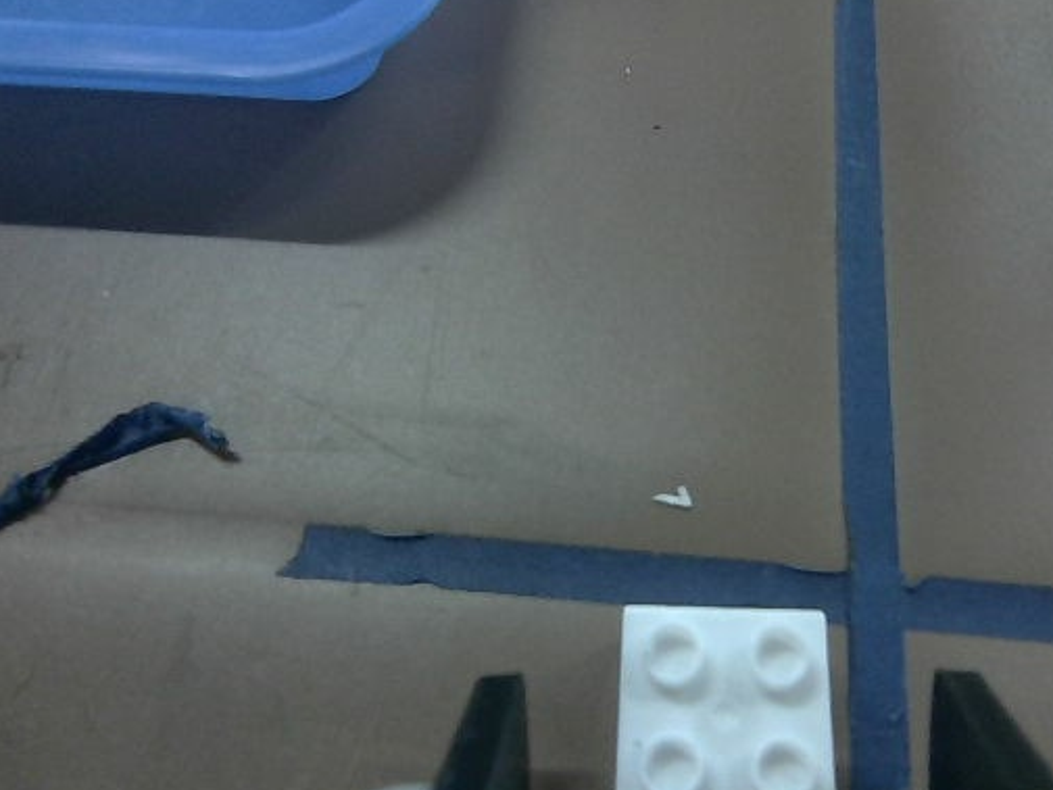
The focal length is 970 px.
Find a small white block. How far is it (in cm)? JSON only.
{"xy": [726, 751], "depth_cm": 14.0}
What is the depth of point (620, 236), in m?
0.209
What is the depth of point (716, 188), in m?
0.215
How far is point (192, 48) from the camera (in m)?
0.188
